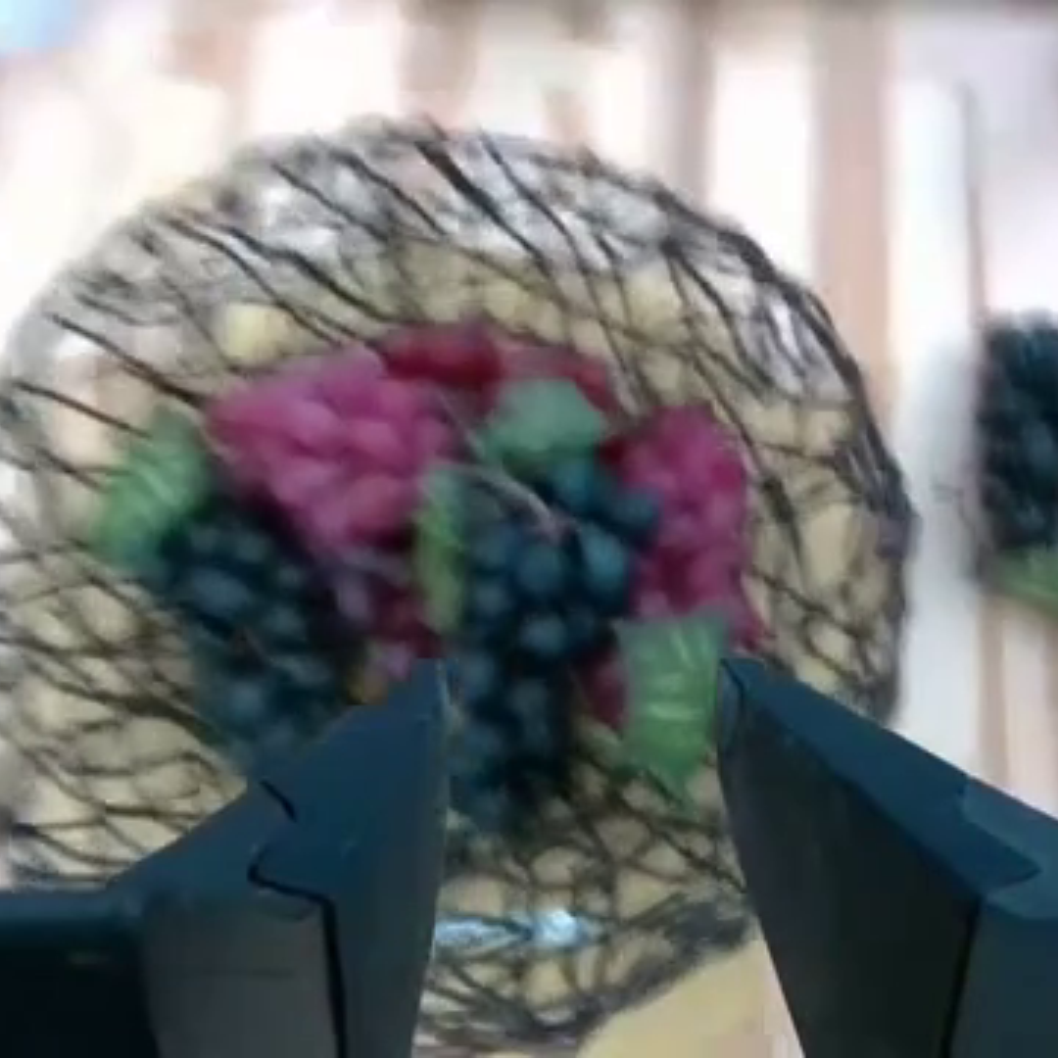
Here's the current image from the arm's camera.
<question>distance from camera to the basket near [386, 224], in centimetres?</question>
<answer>approx. 38.5 cm</answer>
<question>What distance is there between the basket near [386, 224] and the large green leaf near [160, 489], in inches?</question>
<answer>approx. 5.5 in</answer>
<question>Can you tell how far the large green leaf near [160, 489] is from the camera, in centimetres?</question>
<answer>approx. 34.3 cm</answer>
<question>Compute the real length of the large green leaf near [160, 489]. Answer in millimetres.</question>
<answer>approx. 56 mm</answer>
